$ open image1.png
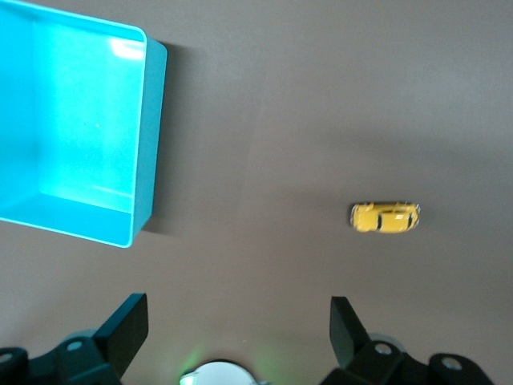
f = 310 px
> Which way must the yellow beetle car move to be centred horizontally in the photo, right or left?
left
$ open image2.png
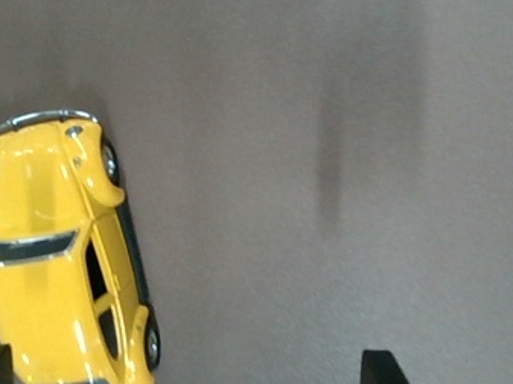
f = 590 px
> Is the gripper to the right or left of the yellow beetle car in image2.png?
right
